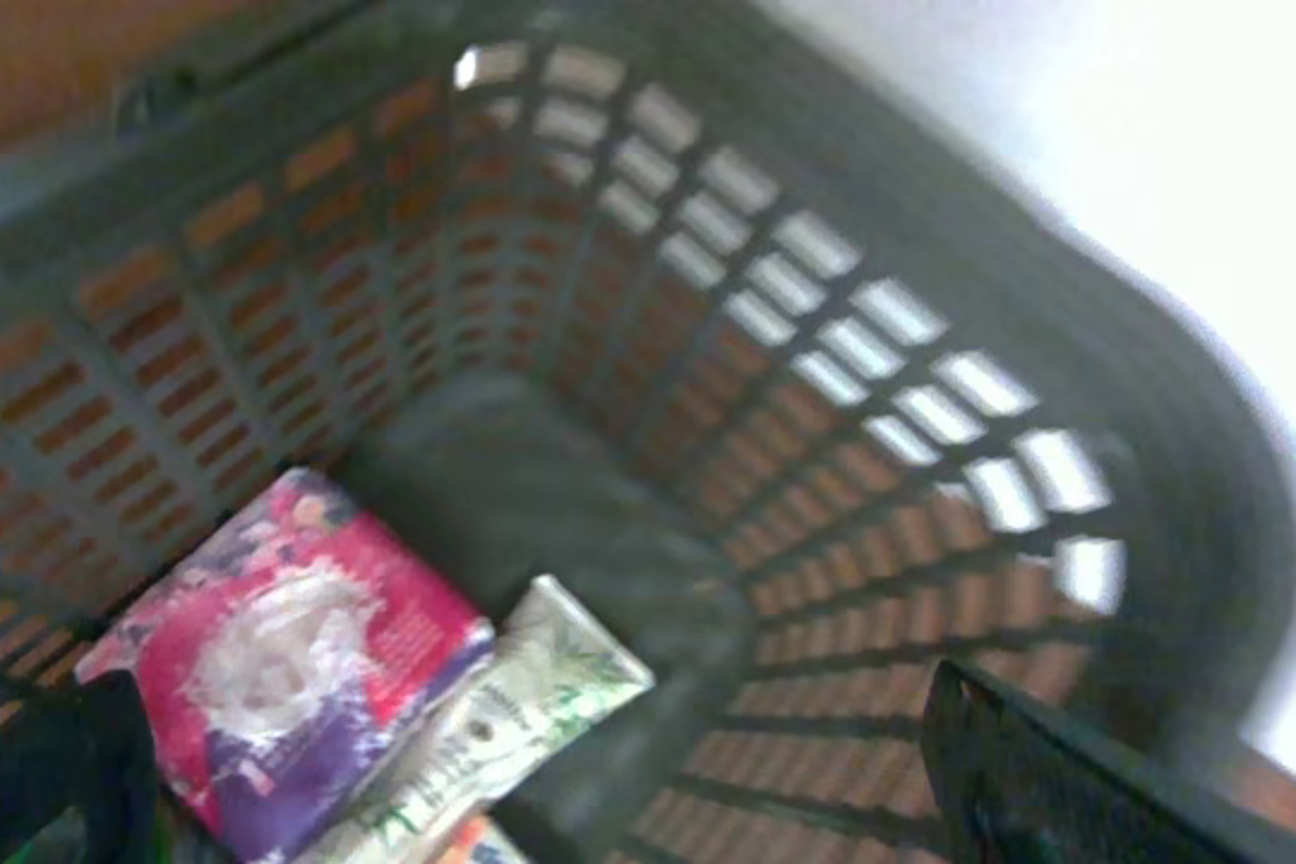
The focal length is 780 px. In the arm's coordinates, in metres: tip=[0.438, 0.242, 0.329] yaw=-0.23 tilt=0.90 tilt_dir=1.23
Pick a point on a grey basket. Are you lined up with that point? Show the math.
Grey basket: pixel (531, 260)
Spot straight below the gripper: (454, 768)
Offset right in the image ≈ 0.020 m
Offset up in the image ≈ 0.211 m
Image right, in the arm's axes = (cos(yaw), sin(yaw)) = (cos(-0.23), sin(-0.23)) = (0.974, -0.228)
Image up, in the arm's axes = (-sin(yaw), cos(yaw)) = (0.228, 0.974)
Move = offset right · image right + offset up · image up = 0.020 · (0.974, -0.228) + 0.211 · (0.228, 0.974) = (0.068, 0.201) m
Goal = tip + move = (0.438, 0.242) + (0.068, 0.201) = (0.506, 0.443) m
Length of the move = √(0.068² + 0.201²) = 0.212 m
Lined up (within 0.02 m)? 0.212 ≥ 0.02, so no
